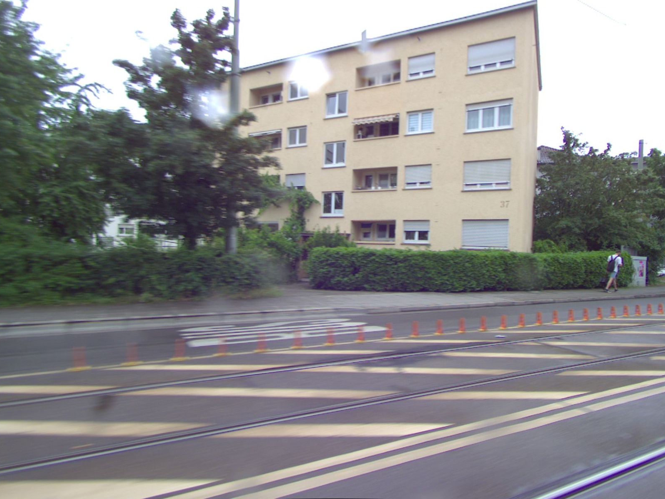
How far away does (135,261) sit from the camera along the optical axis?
12.3 meters

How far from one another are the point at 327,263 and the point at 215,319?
27.5ft

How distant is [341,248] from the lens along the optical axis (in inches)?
675

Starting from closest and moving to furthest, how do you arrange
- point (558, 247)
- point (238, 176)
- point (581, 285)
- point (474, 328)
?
point (474, 328) < point (238, 176) < point (581, 285) < point (558, 247)

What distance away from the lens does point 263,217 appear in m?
25.7

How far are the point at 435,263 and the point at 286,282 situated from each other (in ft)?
25.5

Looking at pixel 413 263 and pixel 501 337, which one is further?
pixel 413 263

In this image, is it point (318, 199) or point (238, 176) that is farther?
point (318, 199)

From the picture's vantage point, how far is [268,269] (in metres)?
13.6

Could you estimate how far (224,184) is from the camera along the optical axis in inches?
438

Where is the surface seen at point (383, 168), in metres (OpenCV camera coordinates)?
(2.89, -4.42, 23.27)

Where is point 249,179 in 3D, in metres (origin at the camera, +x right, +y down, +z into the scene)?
(-2.30, -1.88, 11.43)

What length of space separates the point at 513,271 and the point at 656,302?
488cm

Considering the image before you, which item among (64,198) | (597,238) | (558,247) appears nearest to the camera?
(64,198)

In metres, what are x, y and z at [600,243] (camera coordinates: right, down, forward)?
(14.74, -0.31, 22.35)

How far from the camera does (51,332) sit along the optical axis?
794 cm

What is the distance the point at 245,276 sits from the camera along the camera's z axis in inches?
499

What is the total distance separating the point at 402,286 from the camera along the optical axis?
52.4 feet

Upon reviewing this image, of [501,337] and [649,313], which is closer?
[501,337]

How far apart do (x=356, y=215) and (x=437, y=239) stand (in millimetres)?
4714

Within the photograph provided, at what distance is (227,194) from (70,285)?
15.2 feet

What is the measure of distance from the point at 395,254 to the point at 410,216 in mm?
5767

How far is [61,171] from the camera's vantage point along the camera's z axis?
56.8 feet
